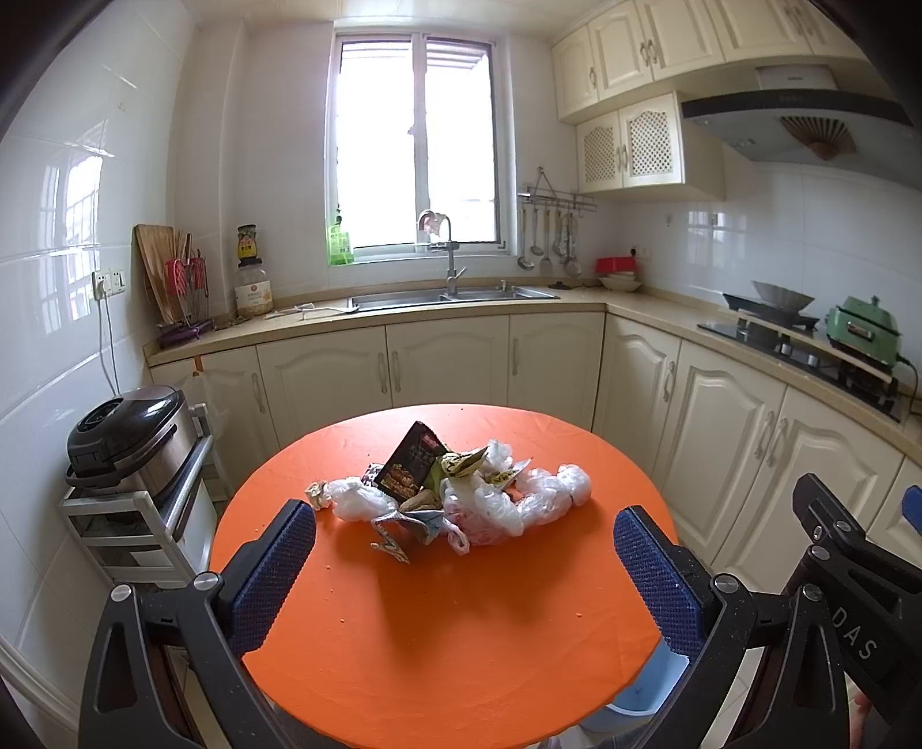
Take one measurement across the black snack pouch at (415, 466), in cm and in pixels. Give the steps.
Physical size: about 4.8 cm
Endpoints: (394, 451), (427, 475)
Apparent size = sqrt((427 - 394)^2 + (475 - 451)^2) = 41 px
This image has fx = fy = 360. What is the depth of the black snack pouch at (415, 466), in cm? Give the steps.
Depth = focal length * physical size / apparent size = 360 * 4.8 / 41 = 42.1 cm
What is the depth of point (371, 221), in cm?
153.4
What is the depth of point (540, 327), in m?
1.27
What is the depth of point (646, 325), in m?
1.13
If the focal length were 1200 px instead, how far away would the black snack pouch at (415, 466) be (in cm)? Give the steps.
Depth = focal length * physical size / apparent size = 1200 * 4.8 / 41 = 140.5 cm
